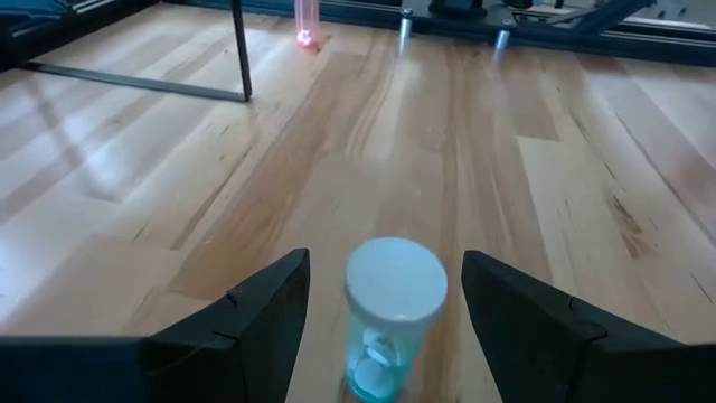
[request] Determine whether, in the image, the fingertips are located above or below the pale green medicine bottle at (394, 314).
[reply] In the image, the fingertips are above the pale green medicine bottle at (394, 314).
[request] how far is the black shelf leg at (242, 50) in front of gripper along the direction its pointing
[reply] Around 18.6 centimeters forward.
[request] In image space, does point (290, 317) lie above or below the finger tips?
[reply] In the picture, point (290, 317) is below the finger tips.
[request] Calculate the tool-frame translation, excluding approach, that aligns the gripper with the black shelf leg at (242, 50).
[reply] It's 9.6 centimeters to the left and 7.1 centimeters up.
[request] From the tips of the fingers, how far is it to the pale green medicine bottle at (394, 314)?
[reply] Looks like 2.4 centimeters.
